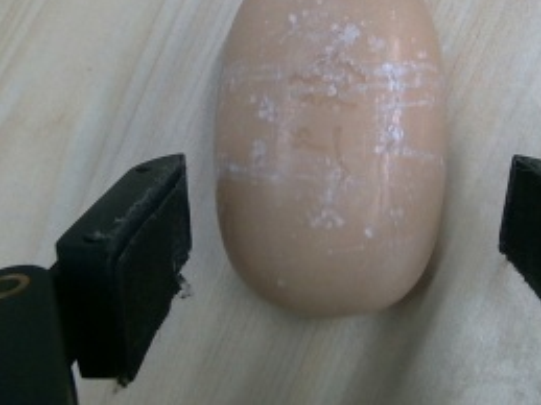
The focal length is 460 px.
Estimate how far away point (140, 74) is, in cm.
14.0
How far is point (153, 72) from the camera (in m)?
0.139
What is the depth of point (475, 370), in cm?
12.2
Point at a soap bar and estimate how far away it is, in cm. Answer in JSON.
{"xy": [331, 117], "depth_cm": 10.4}
